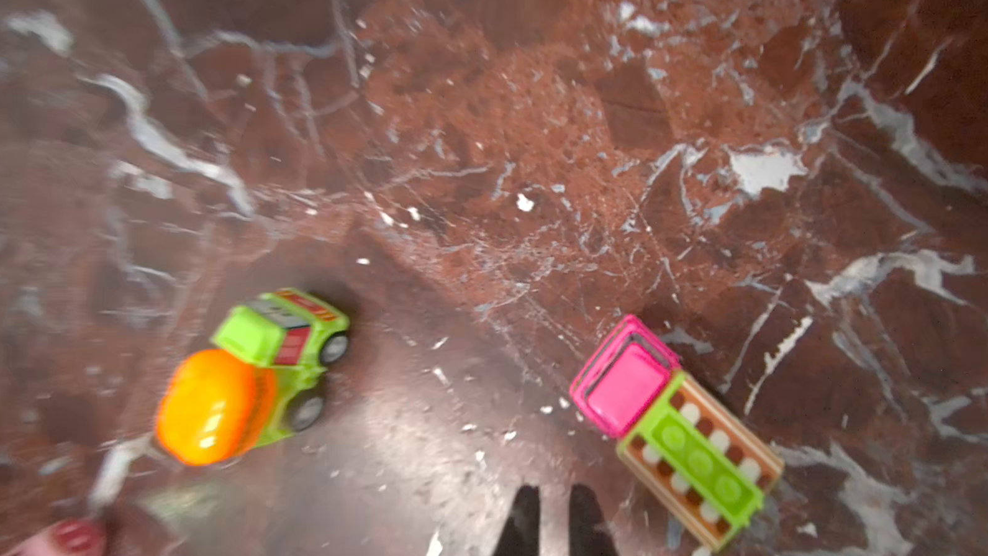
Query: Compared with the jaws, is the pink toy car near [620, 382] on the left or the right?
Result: Right.
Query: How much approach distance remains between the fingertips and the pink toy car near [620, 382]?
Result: 21 mm.
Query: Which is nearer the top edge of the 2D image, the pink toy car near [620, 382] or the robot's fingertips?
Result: The pink toy car near [620, 382].
